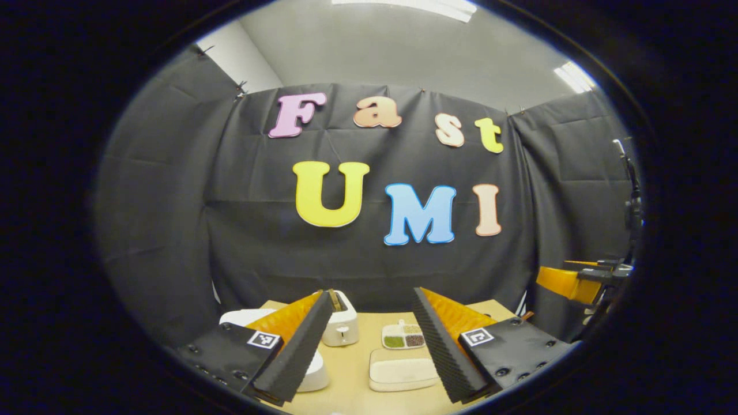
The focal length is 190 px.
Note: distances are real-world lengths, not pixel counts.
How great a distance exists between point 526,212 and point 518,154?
0.481 m

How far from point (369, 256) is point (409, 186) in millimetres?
450

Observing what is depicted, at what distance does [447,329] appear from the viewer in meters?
0.079

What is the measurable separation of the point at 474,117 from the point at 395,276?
1.286 m

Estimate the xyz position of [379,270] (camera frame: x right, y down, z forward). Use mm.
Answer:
(55, 356, 903)

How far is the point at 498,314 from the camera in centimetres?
63.2

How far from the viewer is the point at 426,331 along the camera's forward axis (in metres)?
0.095

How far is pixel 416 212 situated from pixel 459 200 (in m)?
0.276

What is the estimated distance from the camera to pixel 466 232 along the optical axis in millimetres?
930

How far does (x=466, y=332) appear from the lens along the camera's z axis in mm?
68

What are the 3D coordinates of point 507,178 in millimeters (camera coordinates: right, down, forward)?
(920, -235, 959)

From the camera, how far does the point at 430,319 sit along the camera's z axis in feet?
0.306

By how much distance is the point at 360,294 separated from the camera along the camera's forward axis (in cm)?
89.7

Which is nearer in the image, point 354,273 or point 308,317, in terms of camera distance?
point 308,317

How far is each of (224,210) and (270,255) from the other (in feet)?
1.287

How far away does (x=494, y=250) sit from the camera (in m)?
0.925

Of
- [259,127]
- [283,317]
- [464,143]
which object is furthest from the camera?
[464,143]

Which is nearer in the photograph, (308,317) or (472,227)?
(308,317)

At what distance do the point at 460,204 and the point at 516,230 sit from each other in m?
0.524

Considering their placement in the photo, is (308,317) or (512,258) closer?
(308,317)

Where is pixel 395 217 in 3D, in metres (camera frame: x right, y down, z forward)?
(0.133, 0.043, 0.905)

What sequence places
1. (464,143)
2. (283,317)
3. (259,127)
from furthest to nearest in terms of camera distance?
(464,143) > (259,127) > (283,317)

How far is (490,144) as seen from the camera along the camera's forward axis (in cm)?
96.8
